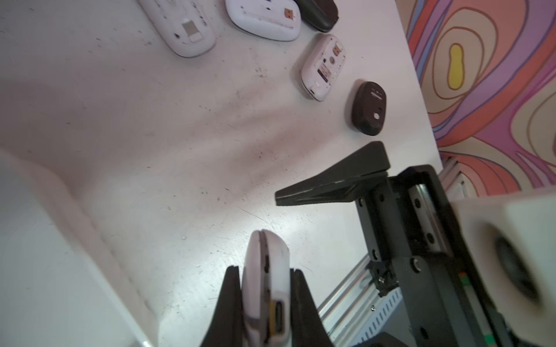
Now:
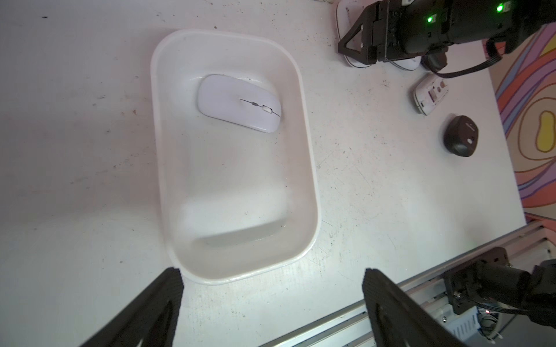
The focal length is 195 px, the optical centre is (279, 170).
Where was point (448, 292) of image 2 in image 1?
[375, 279]
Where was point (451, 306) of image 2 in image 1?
[378, 291]
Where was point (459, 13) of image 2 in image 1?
moved
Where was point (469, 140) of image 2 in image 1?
[376, 116]
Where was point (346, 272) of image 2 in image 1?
hidden
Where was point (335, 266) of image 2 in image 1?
hidden
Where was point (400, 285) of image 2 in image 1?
[323, 304]
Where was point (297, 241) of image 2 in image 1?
out of view
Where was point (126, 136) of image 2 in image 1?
out of view
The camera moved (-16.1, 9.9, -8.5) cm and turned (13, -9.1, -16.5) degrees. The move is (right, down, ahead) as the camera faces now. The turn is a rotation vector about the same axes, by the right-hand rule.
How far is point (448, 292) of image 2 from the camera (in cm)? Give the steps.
Same point in image 1: (375, 279)
Lens distortion: small, but non-square pixels can throw off triangulation
Depth ~ 35.7 cm
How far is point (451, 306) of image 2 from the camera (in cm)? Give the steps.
Same point in image 1: (378, 291)
Lens distortion: small, but non-square pixels can throw off triangulation
Depth ~ 35.8 cm
